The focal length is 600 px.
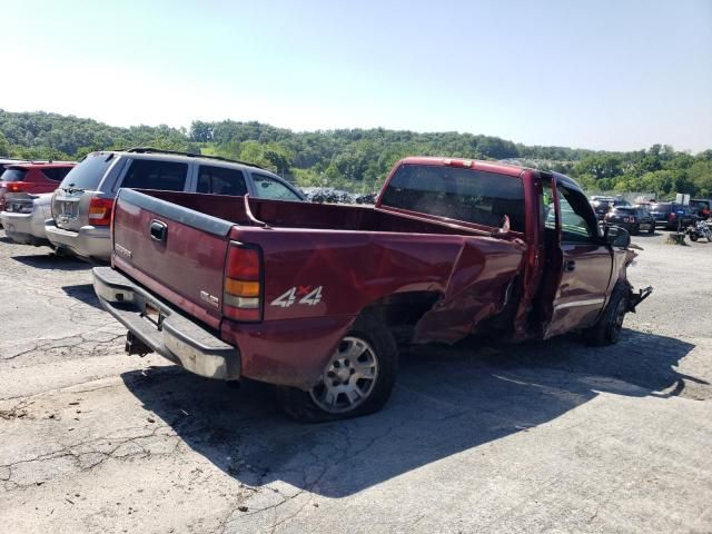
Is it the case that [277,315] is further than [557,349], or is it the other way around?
[557,349]

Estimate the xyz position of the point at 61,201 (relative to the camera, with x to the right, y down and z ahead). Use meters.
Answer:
(-4.02, -0.89, 8.25)

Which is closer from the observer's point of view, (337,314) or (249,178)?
(337,314)

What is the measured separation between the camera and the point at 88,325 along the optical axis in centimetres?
627

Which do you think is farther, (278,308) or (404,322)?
(404,322)

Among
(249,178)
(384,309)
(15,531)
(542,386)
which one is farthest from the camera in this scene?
(249,178)

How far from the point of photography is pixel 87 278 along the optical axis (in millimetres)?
8688

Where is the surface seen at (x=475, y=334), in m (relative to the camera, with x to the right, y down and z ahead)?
(1.08, 0.61, 5.48)

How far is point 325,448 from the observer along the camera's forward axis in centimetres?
374

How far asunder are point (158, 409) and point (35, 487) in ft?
3.64

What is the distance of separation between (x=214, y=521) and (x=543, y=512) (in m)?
1.69

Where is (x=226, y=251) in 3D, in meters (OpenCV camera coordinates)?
(-0.74, -0.09, 3.44)

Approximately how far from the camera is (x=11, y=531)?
2.75m

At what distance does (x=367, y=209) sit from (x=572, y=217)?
7.09ft

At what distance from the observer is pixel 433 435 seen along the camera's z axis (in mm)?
4078

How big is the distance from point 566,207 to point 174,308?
415 centimetres

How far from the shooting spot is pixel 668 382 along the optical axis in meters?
6.18

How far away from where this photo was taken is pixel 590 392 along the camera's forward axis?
530 centimetres

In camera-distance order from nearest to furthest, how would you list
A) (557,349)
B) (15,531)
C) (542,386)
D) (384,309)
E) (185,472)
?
1. (15,531)
2. (185,472)
3. (384,309)
4. (542,386)
5. (557,349)

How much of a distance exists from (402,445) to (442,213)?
2767 millimetres

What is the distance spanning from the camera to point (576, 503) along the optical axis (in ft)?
10.8

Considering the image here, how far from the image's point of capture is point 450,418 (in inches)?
173

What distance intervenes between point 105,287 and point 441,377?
290cm
